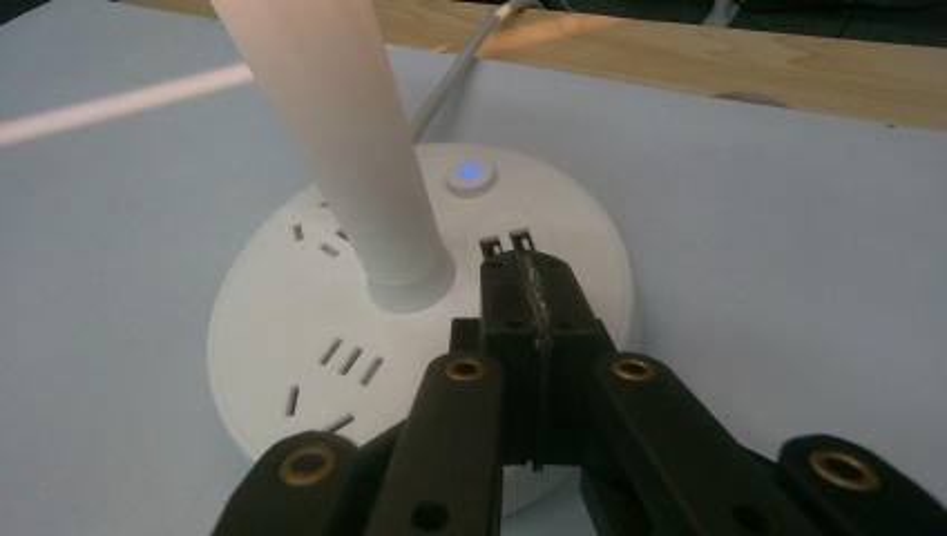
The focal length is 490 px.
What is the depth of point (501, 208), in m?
0.143
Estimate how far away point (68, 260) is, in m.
0.204
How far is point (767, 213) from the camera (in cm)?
16.6
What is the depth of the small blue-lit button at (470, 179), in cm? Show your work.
Real span ≈ 1.4 cm
Edge pixels: (447, 179), (494, 179)
Apparent span = 494 - 447 = 47 px
Depth = focal length × real span / apparent span = 490 × 1.4 / 47 = 14.6 cm
